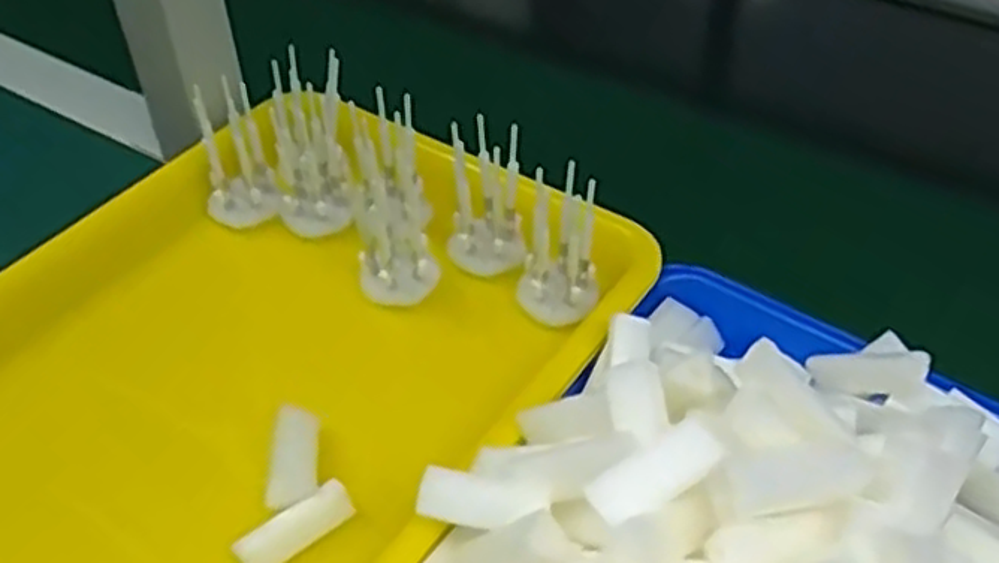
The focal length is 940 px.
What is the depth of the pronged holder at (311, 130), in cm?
48.2
